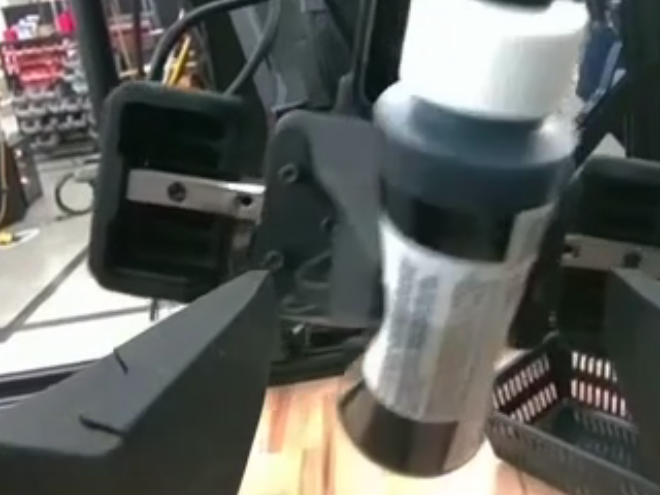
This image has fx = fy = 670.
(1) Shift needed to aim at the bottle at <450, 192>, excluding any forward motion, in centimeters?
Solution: right: 0.0 centimetres / up: 1.9 centimetres
